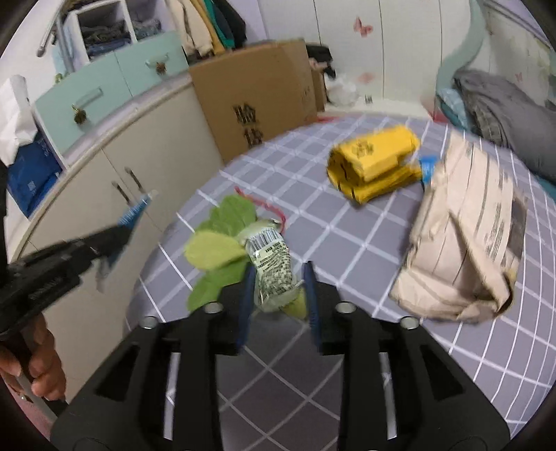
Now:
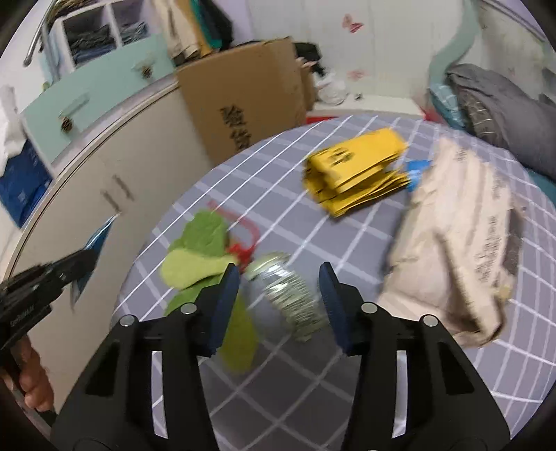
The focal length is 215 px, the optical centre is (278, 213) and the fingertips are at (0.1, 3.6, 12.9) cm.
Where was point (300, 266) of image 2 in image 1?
[327, 248]
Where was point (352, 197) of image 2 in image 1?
[373, 187]
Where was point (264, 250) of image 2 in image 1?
[292, 234]
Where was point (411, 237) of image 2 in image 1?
[427, 219]
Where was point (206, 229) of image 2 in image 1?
[235, 213]
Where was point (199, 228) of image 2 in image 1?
[227, 211]
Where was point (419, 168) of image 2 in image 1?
[431, 164]
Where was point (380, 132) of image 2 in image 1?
[397, 129]
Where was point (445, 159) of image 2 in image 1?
[455, 153]
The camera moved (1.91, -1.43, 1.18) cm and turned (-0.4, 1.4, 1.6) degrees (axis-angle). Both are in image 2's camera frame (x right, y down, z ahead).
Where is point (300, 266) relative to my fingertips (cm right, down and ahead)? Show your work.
In image 1: (327, 248)
Lens distortion: small
With the camera's turn undone = (327, 248) rotated by (0.4, -1.4, -1.6) degrees = (322, 245)
Disparity in x = 322 - 300 = 22 px
Pixels from centre = 322 - 278 = 44 px
Depth = (focal length * move right - pixels from centre * move ahead) / disparity = (215 * 1.91 - 44 * 1.18) / 22 = (410.65 - 51.92) / 22 = 358.73 / 22 = 16.3 cm
Right of the camera = (x - centre x) * depth / focal length = (300 - 278) * 16.3 / 215 = 1.7 cm
Down from the camera = (y - centre y) * depth / focal length = (266 - 213) * 16.3 / 215 = 4.0 cm
From the fingertips = (right, down, depth) - fingertips = (1.7, 4.0, 16.3) - (0.1, 3.6, 12.9) = (1.6, 0.4, 3.4) cm
Between the fingers? no
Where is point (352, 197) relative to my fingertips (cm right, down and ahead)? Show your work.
In image 1: (373, 187)
Lens distortion: too large to triangulate
Depth by eye: about 16.4 cm
Right of the camera: about 5.9 cm
Down from the camera: about -1.3 cm
From the fingertips = (right, down, depth) - fingertips = (5.9, -1.3, 16.4) - (0.1, 3.6, 12.9) = (5.8, -4.9, 3.5) cm
Between the fingers? no
